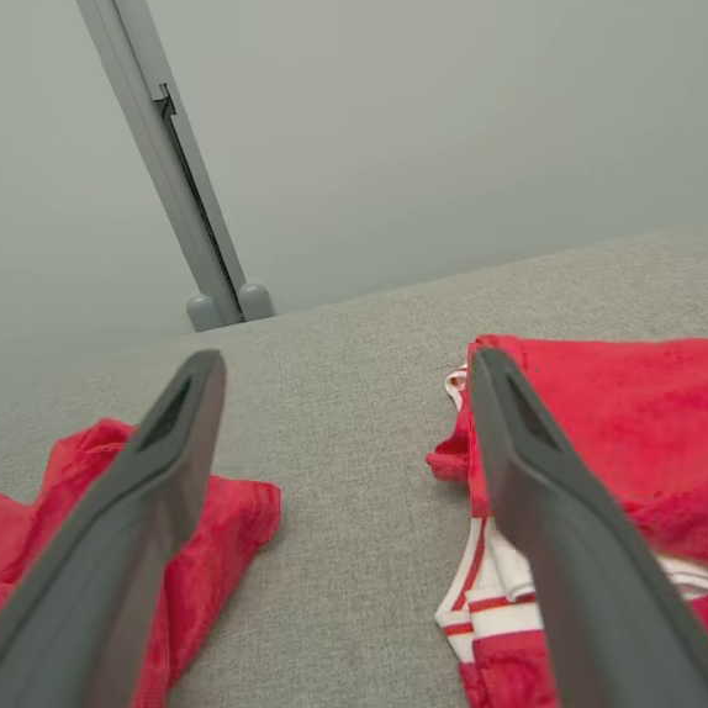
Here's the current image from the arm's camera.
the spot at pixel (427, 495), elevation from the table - 0.0 inches
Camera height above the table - 8.1 inches
